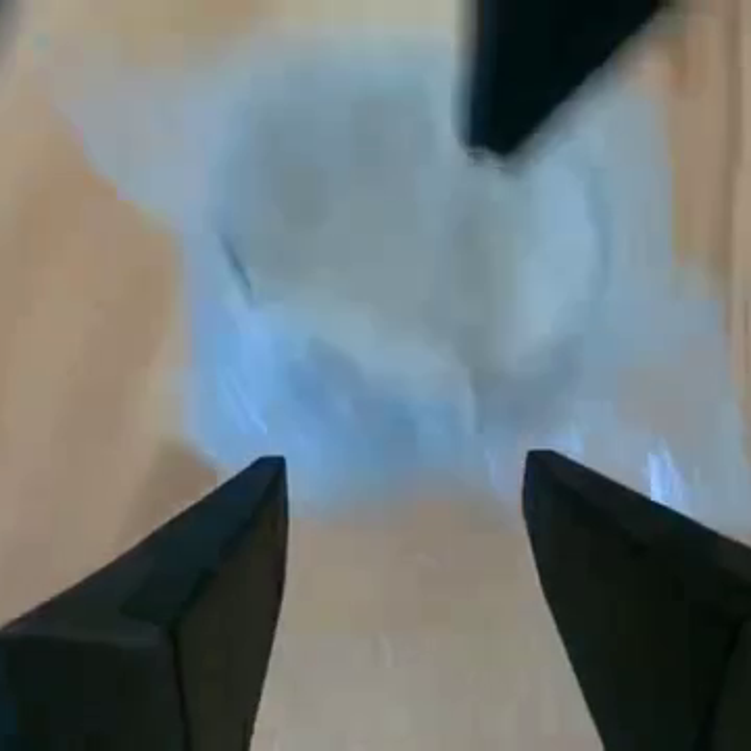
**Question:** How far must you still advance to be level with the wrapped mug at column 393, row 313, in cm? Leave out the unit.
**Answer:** 15.8

